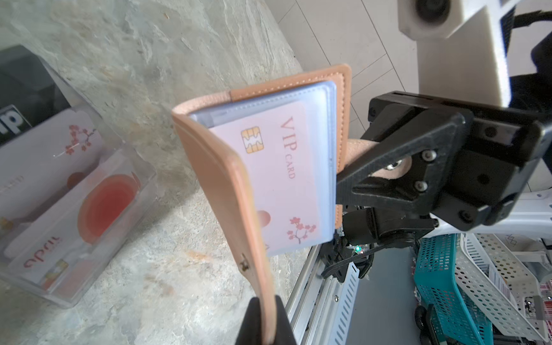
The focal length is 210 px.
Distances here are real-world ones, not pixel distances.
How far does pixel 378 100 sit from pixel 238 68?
0.276 m

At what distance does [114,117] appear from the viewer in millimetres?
207

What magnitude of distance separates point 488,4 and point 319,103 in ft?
0.342

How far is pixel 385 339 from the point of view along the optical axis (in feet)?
1.381

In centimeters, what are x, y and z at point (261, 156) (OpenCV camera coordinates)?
(-0.8, -0.7, 10.8)

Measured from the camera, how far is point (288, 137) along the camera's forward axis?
10.8 cm

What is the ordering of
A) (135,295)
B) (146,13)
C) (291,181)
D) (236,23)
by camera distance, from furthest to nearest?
1. (236,23)
2. (146,13)
3. (135,295)
4. (291,181)

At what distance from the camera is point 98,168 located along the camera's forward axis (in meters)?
0.144

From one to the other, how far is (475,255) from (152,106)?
2.877 ft

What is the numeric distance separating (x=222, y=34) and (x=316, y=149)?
0.364 m

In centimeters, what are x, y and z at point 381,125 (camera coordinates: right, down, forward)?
(7.1, -2.9, 15.0)

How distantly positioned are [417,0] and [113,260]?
274 mm

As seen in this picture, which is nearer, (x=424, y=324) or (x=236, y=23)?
(x=236, y=23)

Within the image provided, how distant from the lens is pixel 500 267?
2.281ft

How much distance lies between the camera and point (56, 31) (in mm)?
196

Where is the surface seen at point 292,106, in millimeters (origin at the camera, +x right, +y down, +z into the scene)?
(7, -28, 102)

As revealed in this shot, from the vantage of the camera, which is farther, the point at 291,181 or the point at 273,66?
the point at 273,66

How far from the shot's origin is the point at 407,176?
0.152 meters

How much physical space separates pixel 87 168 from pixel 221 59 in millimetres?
273

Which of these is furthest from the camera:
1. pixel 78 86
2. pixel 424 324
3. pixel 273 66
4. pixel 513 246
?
pixel 513 246

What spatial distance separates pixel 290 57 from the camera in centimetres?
55.0

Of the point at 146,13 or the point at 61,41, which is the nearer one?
the point at 61,41

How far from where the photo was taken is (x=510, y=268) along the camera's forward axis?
685 mm
